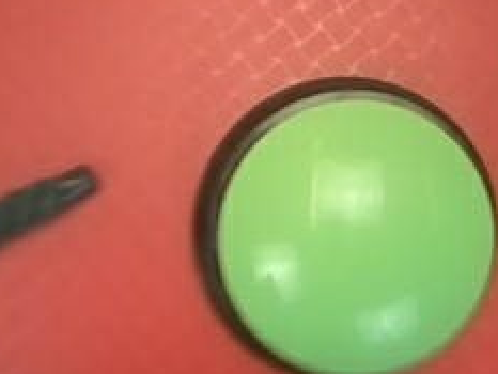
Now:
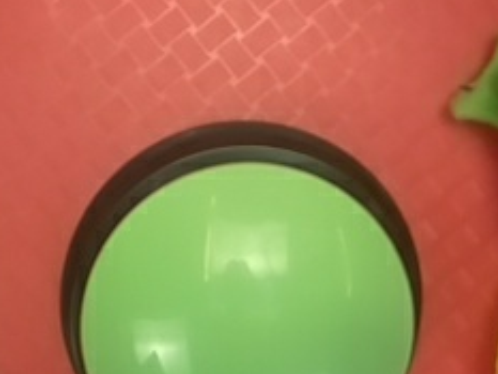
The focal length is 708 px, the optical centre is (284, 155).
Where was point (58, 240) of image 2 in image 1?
[189, 179]
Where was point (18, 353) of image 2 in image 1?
[152, 275]
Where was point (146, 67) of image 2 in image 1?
[263, 36]
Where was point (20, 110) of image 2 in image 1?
[159, 71]
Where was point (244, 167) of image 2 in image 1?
[353, 101]
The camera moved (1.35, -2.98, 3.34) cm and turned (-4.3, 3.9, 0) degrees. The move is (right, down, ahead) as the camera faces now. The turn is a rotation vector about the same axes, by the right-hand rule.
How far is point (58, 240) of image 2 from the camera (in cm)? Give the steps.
Match in image 1: (189, 179)
Lens distortion: small
With the camera's turn undone = (189, 179) rotated by (4.3, -3.9, 0) degrees = (139, 126)
Disparity in y = 126 - 240 = -114 px
Pixels from centre = 126 - 155 = -29 px
Depth = (focal length × move down - pixels from centre × move ahead) / disparity = (708 × (-2.98) - (-29) × 3.34) / (-114) = (-2109.84 - (-96.86)) / (-114) = -2012.98 / (-114) = 17.7 cm
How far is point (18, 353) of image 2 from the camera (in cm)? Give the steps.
Match in image 1: (152, 275)
Lens distortion: small
With the camera's turn undone = (152, 275) rotated by (4.3, -3.9, 0) degrees = (103, 222)
Disparity in y = 222 - 353 = -131 px
Pixels from centre = 222 - 155 = 67 px
Depth = (focal length × move down - pixels from centre × move ahead) / disparity = (708 × (-2.98) - 67 × 3.34) / (-131) = (-2109.84 - 223.78) / (-131) = -2333.62 / (-131) = 17.8 cm
